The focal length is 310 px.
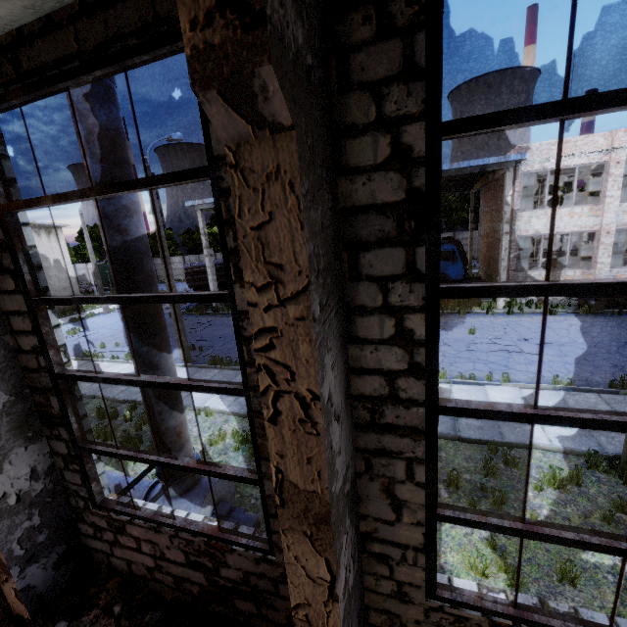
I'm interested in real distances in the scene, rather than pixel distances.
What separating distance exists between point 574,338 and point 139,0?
1696 cm

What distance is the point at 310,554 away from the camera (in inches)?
88.3

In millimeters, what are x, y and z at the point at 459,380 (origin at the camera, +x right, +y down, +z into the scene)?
(4895, 2243, 10477)

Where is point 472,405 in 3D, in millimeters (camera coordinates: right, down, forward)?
(1258, 724, 2477)

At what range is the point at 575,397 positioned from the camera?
920cm

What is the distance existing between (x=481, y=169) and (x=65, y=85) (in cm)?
1887

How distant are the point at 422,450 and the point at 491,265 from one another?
83.3 ft

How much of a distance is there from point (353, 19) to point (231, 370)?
1264 cm

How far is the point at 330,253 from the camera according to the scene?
6.88ft

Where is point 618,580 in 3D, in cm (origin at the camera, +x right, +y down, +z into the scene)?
(450, 394, 462)

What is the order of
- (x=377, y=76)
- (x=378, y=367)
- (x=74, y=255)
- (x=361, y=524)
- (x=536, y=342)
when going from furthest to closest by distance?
1. (x=74, y=255)
2. (x=536, y=342)
3. (x=361, y=524)
4. (x=378, y=367)
5. (x=377, y=76)

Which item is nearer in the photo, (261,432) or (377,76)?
(377,76)

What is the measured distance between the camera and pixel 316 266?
1.82 m

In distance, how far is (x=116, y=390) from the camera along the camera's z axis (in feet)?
40.8

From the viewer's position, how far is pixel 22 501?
4.12 m

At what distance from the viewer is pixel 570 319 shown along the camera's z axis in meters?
15.7

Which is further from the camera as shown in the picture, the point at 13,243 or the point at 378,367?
the point at 13,243

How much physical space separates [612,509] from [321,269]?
7619 mm

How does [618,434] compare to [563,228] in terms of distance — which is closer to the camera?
[618,434]

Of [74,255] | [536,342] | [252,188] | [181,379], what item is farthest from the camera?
[74,255]

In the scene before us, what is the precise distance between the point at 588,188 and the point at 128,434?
5677 cm

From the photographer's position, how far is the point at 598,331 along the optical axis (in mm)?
13867

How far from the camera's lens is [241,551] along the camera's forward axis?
371 centimetres
